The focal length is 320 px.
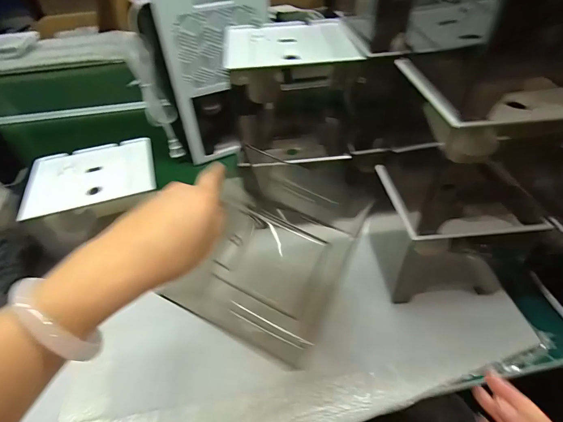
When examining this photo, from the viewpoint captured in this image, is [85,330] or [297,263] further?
[297,263]

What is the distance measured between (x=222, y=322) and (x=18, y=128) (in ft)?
2.363

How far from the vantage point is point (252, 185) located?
500mm

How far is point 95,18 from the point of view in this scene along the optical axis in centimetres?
173.0

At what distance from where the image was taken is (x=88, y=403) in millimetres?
365

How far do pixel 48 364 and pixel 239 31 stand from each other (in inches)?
17.03

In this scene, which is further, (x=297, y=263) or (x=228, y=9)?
(x=228, y=9)

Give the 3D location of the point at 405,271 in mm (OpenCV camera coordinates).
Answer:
(161, 79, 421)

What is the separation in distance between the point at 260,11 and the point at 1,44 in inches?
56.84

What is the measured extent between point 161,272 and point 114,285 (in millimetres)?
33

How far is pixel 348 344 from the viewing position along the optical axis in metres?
0.433

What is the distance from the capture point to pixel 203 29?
0.574m

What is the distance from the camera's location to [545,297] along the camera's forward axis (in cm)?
46.0

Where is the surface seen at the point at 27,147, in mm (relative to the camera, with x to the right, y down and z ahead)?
(-614, -154, 779)

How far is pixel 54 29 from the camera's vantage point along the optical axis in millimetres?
1644

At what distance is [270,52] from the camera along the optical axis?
40.6 centimetres

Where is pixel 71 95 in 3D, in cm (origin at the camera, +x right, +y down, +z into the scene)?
(-102.2, -56.2, 157.0)

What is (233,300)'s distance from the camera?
0.405 metres

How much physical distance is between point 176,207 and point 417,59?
12.53 inches

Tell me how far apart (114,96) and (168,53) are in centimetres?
132.6

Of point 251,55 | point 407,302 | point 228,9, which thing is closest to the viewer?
point 251,55

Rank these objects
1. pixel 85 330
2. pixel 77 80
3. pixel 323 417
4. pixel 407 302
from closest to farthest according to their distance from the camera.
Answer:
pixel 85 330 → pixel 323 417 → pixel 407 302 → pixel 77 80

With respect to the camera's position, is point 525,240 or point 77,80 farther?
point 77,80
